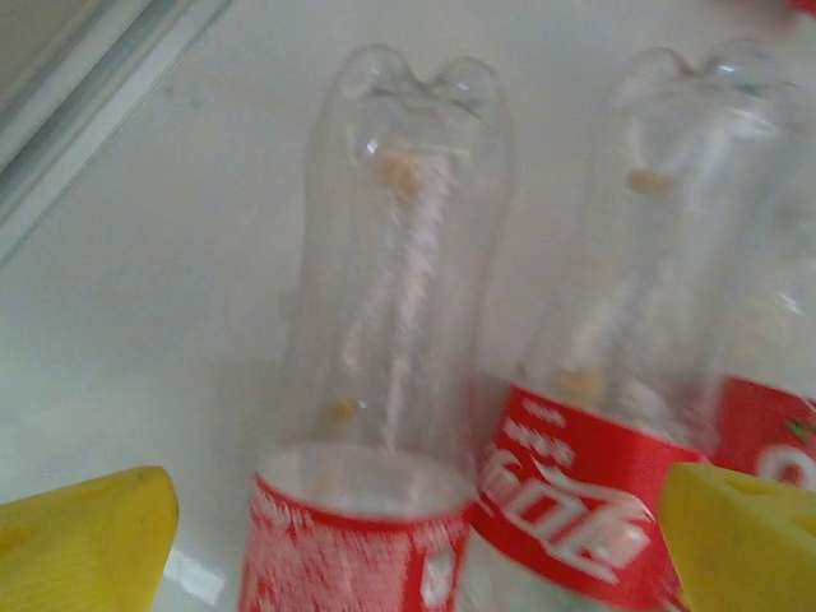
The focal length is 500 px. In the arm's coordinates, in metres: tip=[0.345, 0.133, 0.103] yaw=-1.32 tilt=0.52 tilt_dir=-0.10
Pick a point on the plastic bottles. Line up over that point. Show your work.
Plastic bottles: at (397, 318)
Spot straight below the gripper: (390, 447)
Gap right in the picture: about 0.009 m
Gap up in the picture: about 0.034 m
Picture right, in the arm's axes = (cos(yaw), sin(yaw)) = (cos(-1.32), sin(-1.32)) = (0.248, -0.969)
Picture up, in the arm's axes = (-sin(yaw), cos(yaw)) = (0.969, 0.248)
Move = gap right * picture right + gap up * picture up = 0.009 * (0.248, -0.969) + 0.034 * (0.969, 0.248) = (0.035, 0.000) m
Goal = tip + move = (0.345, 0.133) + (0.035, 0.000) = (0.380, 0.133) m
Distance to move = sqrt(0.035^2 + 0.000^2) = 0.035 m
Already lined up (within 0.02 m)? 0.035 >= 0.02, so no
